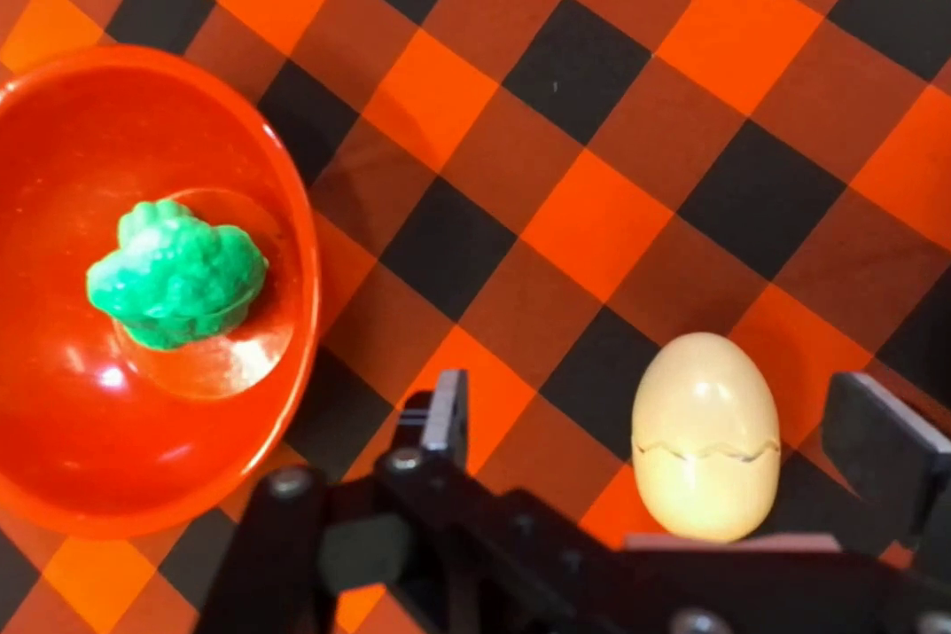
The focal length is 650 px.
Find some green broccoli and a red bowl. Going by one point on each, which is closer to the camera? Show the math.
Green broccoli: at (175, 285), depth ≈ 22.2 cm
Red bowl: at (113, 433), depth ≈ 26.4 cm
Compare the depths: 22.2 < 26.4
Closer to the camera: green broccoli
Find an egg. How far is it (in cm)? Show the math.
Location: (703, 418)
Edges: (631, 437), (779, 437)
Apparent size = 779 - 631 = 148 px
Real size ≈ 4.4 cm
Distance from the camera = focal length * real size / apparent size = 650 * 4.4 / 148 = 19.3 cm
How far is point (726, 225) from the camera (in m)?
0.23
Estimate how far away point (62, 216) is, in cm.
26.5
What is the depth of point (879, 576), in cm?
9.2
